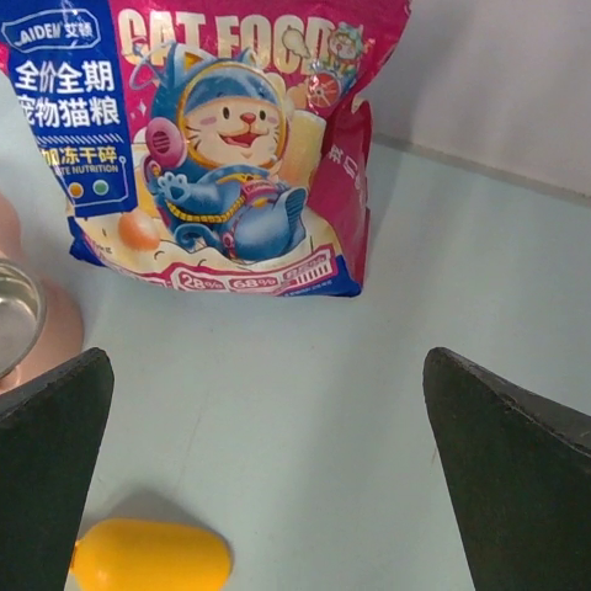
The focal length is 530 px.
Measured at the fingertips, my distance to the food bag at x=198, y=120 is 27.1 cm.
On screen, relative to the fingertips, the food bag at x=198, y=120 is higher.
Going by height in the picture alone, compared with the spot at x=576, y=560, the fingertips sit higher.
